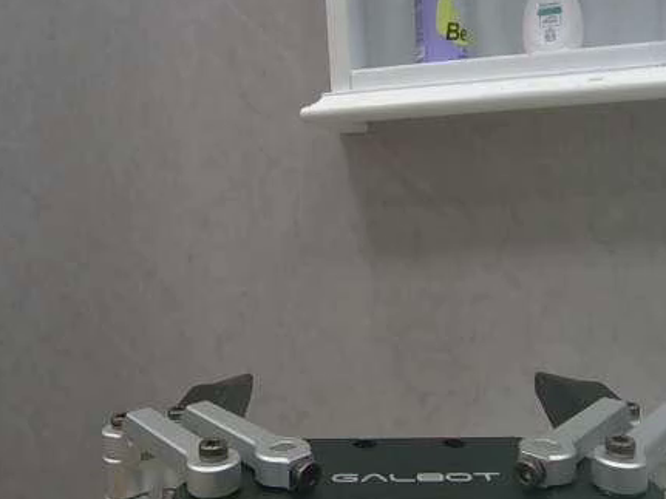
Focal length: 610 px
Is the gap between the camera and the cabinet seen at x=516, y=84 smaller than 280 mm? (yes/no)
No
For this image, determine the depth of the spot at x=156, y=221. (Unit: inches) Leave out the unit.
25.2
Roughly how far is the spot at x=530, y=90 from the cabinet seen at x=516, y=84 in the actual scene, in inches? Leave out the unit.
0.5
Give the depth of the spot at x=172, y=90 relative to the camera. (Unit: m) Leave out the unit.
0.618
